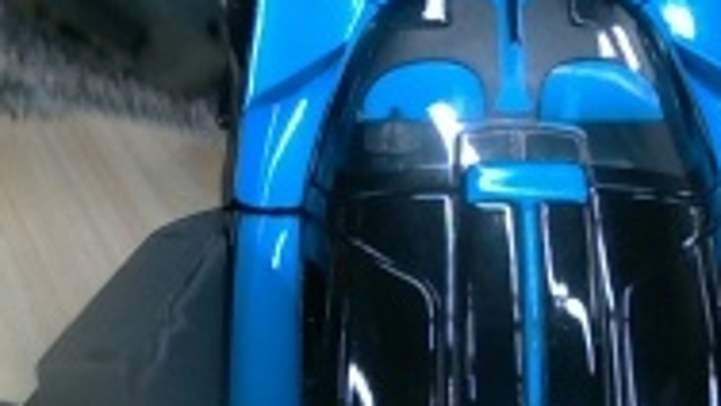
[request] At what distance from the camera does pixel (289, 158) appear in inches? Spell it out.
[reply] Three inches.
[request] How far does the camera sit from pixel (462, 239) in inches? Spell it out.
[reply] Three inches.
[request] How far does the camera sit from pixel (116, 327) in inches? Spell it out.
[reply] Three inches.
